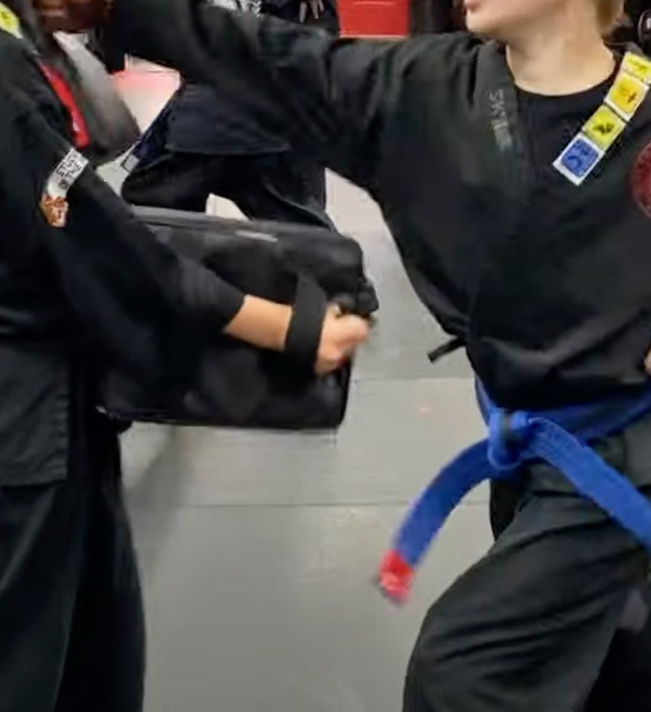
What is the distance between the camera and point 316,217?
4284 mm

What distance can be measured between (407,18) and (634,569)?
1097 centimetres

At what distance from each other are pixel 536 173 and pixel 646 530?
1.29ft

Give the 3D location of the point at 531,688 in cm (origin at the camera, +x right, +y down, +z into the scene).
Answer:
(22, 35, 181)

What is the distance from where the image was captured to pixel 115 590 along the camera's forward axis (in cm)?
204

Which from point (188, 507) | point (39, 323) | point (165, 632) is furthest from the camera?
point (188, 507)

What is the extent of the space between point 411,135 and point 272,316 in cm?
29

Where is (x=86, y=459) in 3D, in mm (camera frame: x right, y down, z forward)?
(-258, 112, 1855)

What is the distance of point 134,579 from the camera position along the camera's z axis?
2.08m

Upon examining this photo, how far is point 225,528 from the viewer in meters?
3.42

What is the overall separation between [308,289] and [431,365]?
274cm

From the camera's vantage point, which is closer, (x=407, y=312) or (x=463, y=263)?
(x=463, y=263)

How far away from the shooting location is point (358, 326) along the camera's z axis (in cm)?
180

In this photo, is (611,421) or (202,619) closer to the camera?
(611,421)

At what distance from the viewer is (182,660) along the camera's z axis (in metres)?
2.84

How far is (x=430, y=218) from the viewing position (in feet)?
6.24

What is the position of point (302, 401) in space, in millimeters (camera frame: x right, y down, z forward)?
(-25, 48, 1812)

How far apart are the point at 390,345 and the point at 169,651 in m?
2.03

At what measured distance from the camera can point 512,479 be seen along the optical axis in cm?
192

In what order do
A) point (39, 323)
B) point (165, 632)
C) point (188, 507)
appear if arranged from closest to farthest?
1. point (39, 323)
2. point (165, 632)
3. point (188, 507)

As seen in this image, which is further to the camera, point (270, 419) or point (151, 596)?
point (151, 596)

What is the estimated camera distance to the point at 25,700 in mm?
1838

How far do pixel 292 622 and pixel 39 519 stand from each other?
1.26 metres
